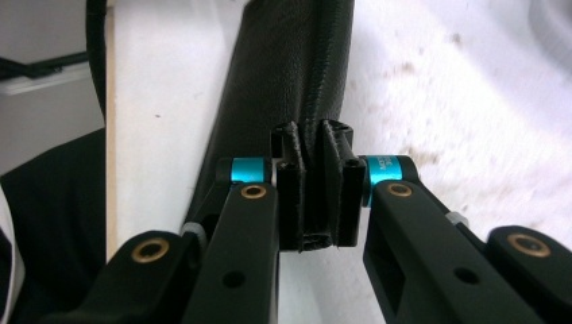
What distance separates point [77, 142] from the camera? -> 328 mm
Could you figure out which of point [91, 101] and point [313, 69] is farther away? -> point [91, 101]
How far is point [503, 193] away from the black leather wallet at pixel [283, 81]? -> 130 mm
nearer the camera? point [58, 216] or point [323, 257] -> point [323, 257]
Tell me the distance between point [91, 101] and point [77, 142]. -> 991 mm
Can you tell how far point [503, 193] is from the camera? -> 155 mm
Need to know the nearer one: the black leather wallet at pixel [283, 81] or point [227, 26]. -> the black leather wallet at pixel [283, 81]
